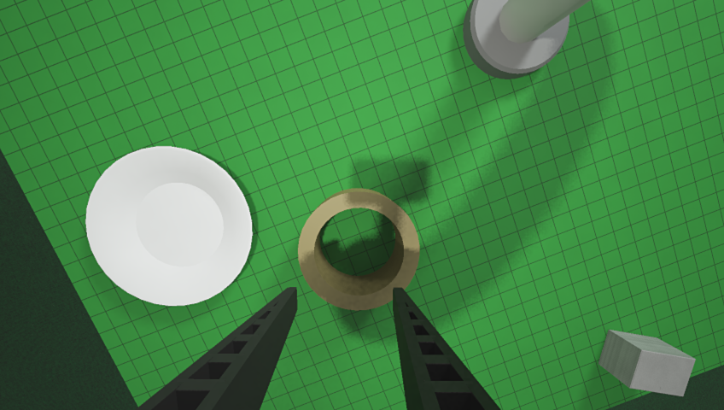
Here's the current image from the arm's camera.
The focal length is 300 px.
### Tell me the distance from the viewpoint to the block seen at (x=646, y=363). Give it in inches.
11.2 in

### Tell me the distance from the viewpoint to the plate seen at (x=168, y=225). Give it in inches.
11.2 in

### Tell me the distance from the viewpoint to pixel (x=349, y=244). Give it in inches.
11.7 in

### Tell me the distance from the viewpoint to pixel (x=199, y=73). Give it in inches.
10.8 in

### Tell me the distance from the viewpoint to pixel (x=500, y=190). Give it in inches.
11.7 in

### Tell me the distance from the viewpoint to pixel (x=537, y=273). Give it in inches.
12.2 in

